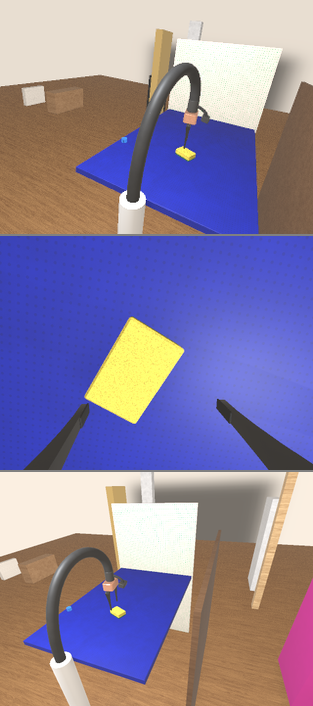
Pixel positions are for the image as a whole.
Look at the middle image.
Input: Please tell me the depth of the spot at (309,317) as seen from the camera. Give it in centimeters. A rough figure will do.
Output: 22 centimeters.
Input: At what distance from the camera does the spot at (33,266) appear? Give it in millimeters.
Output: 184 millimeters.
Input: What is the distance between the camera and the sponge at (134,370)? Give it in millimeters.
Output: 183 millimeters.
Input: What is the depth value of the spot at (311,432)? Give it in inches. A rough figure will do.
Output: 10 inches.
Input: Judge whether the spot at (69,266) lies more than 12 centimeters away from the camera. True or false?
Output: True.
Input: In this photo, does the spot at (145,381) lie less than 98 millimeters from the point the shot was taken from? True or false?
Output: False.
